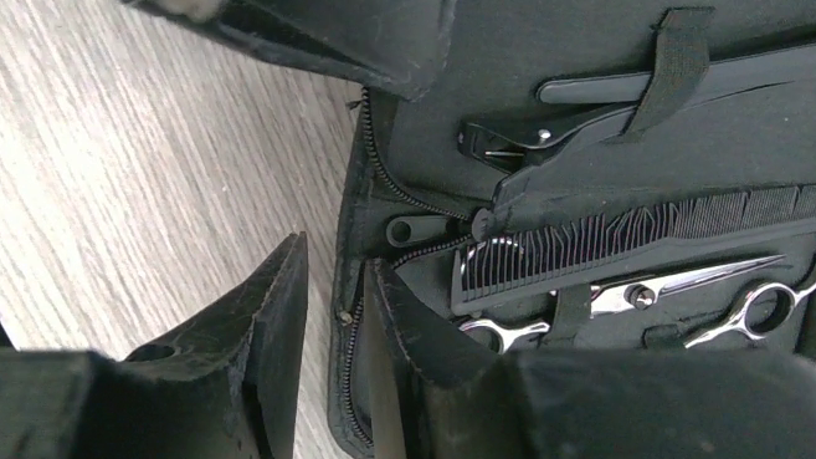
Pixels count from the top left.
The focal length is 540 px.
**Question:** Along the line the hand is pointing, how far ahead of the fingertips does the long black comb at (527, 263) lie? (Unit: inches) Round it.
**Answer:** 1 in.

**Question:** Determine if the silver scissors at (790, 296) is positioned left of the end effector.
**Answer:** No.

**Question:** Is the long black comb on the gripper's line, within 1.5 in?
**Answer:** No.

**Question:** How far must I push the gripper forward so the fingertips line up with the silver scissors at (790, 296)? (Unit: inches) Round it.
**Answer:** 1 in.

